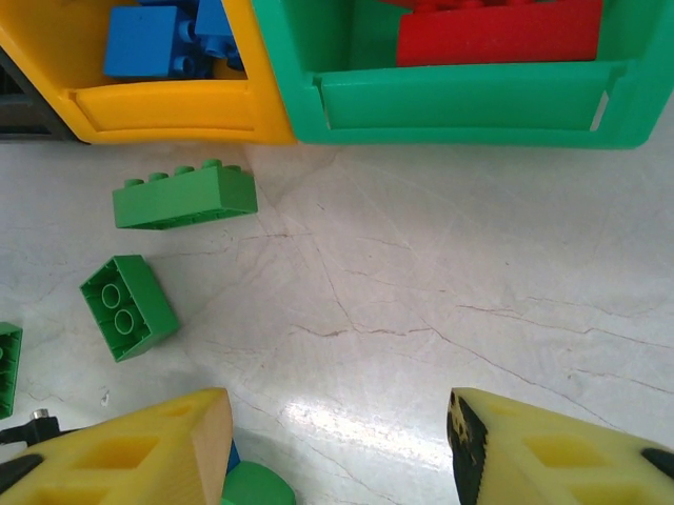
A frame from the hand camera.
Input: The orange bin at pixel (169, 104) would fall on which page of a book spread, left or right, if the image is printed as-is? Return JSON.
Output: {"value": "left"}
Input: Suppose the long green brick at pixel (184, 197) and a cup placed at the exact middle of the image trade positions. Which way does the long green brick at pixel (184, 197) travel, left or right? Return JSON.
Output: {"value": "right"}
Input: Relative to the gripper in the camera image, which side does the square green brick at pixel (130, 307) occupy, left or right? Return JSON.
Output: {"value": "left"}
